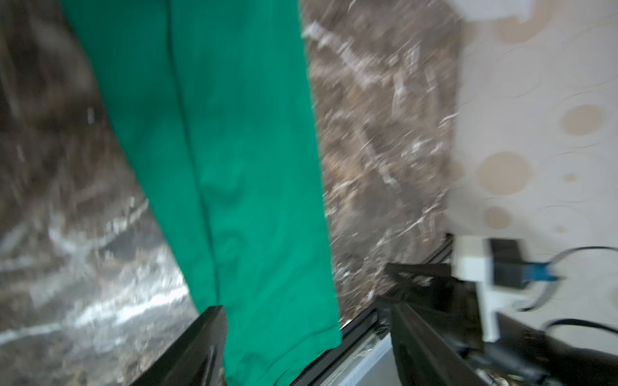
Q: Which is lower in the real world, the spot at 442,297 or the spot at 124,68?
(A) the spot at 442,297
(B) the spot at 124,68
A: B
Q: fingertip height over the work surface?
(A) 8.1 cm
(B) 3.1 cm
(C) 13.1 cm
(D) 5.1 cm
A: C
